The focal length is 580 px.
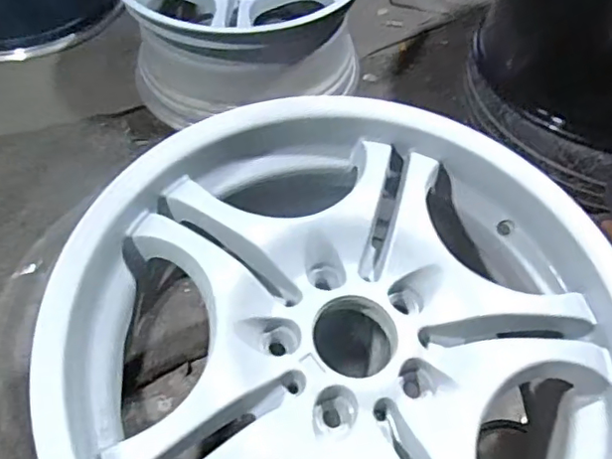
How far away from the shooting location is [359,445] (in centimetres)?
41.3

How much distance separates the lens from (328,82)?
109.5 centimetres

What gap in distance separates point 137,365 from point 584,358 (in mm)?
572

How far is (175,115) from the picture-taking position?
108.0 cm

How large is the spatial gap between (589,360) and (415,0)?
3.441 feet

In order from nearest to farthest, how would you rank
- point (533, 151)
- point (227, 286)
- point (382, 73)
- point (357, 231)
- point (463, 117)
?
point (227, 286)
point (357, 231)
point (533, 151)
point (463, 117)
point (382, 73)

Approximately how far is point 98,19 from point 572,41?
1009 mm

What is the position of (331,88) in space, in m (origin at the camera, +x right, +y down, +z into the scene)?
(0.048, -0.270, 1.104)

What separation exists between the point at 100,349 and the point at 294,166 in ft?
0.830

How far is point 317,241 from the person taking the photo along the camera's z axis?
0.503 metres

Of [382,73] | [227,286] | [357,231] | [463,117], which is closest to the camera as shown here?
[227,286]

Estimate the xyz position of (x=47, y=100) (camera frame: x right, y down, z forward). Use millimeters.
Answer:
(-531, -264, 1176)

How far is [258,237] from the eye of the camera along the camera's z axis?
1.617ft

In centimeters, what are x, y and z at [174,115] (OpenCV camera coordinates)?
(-24.8, -21.4, 108.1)

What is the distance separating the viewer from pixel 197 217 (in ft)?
1.668

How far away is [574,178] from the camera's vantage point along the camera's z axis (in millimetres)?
893

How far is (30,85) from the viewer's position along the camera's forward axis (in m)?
1.166

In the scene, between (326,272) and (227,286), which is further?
(326,272)

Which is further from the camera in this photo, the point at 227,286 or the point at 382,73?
the point at 382,73

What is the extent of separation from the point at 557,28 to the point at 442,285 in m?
0.583

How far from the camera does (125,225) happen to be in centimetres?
49.0

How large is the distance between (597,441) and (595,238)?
6.51 inches

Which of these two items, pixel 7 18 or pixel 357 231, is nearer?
pixel 357 231
